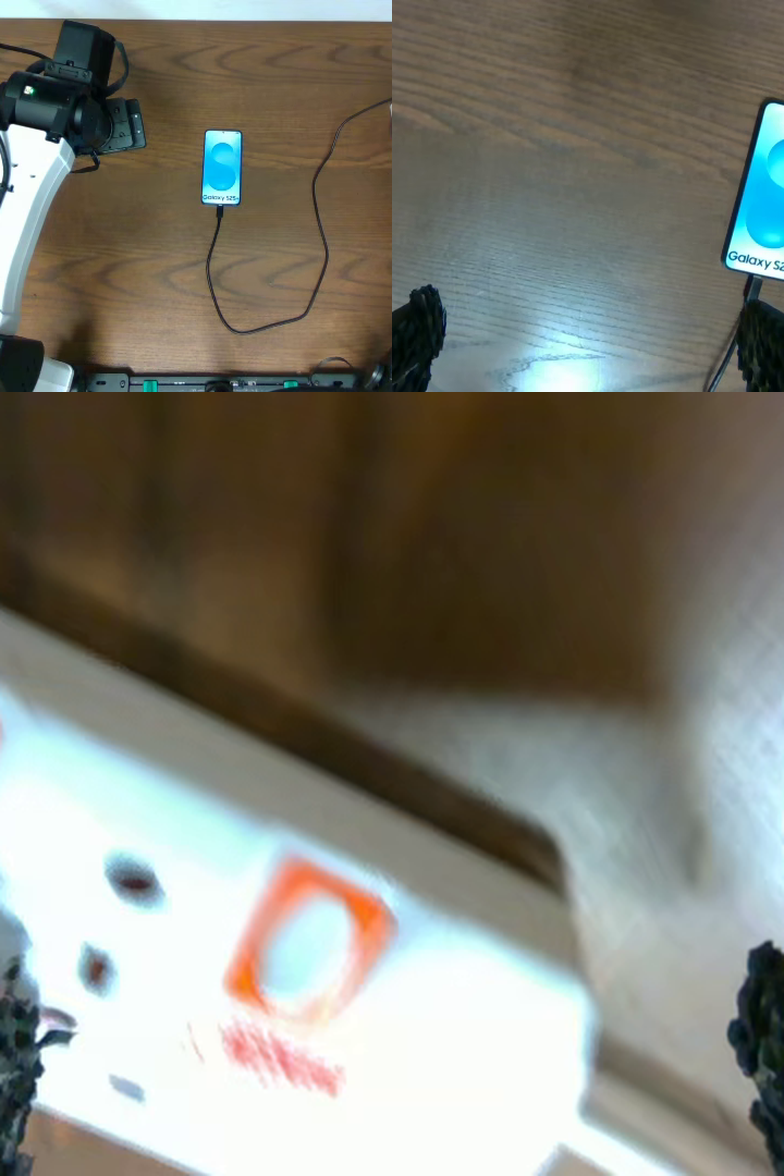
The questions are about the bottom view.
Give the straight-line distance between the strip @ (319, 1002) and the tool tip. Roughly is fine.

1 cm away.

